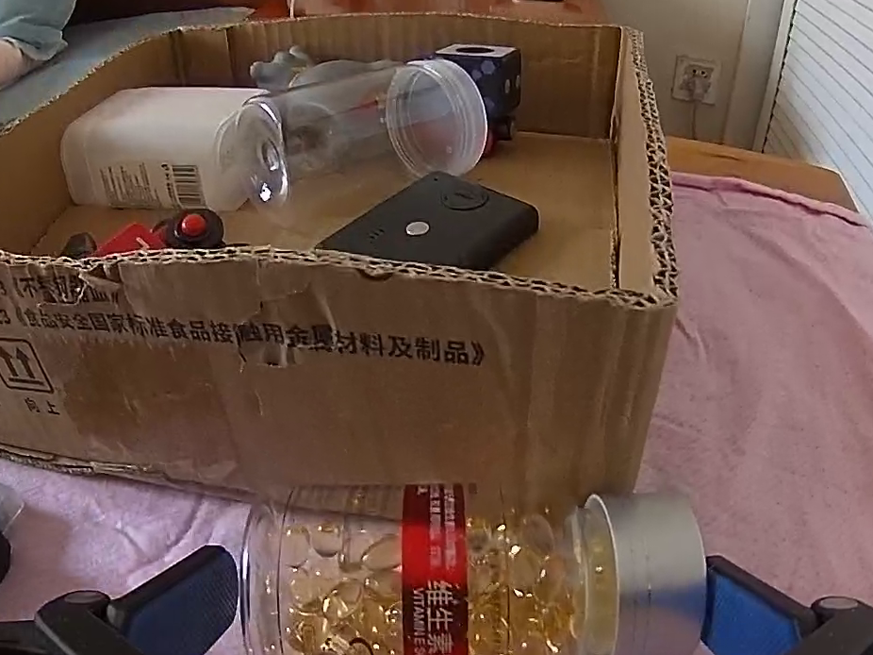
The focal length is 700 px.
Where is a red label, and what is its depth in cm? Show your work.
Pixel: (434, 545)
Opposite edges: (403, 590), (467, 590)
Span in the image = 467 - 403 = 64 px
Actual span ~ 1.2 cm
Distance from the camera = focal length * actual span / span in the image = 700 * 1.2 / 64 = 13.1 cm
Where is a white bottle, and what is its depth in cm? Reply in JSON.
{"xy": [151, 145], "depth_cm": 25.7}
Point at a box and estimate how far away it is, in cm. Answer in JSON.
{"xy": [266, 362], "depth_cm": 15.0}
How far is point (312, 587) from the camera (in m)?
0.133
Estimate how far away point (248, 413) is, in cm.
16.2
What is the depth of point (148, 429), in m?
0.173
